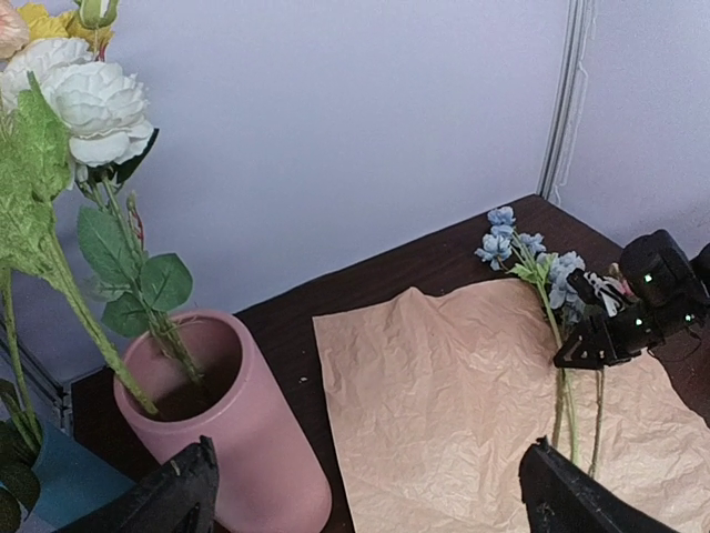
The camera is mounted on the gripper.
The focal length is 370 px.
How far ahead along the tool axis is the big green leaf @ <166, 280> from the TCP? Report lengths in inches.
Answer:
About 4.1 inches.
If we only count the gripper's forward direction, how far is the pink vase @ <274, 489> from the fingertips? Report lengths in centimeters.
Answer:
Around 7.8 centimeters to go.
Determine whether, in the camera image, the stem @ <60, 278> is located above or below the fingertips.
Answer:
In the camera image, the stem @ <60, 278> is above the fingertips.
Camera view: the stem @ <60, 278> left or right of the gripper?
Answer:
Should be left.
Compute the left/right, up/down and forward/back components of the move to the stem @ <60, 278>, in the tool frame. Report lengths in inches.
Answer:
In the end effector's own frame, reaching the stem @ <60, 278> takes a move of 5.8 inches to the left, 1.1 inches up and 2.3 inches forward.
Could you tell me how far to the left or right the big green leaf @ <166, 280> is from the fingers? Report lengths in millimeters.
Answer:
It's 113 millimeters to the left.
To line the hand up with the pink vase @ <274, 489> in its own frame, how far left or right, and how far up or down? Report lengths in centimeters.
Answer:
You'd move 6.5 centimeters to the left and 14.0 centimeters down.
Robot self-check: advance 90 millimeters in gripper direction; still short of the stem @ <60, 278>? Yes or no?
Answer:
No.
